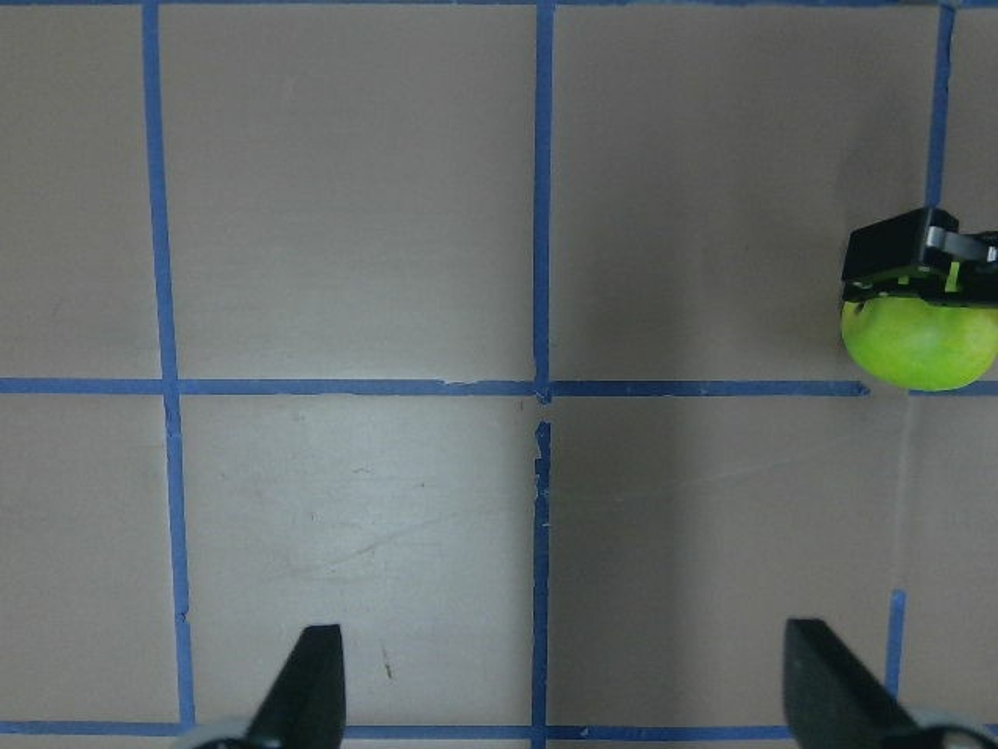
How far to the left or right of where the gripper is pointing is the green apple?
Right: 21.3cm
Please tell me if, in the camera image, the end effector must shift up or down to be aimed at the green apple.
Up
Depth estimate for the green apple, please.
~39.8cm
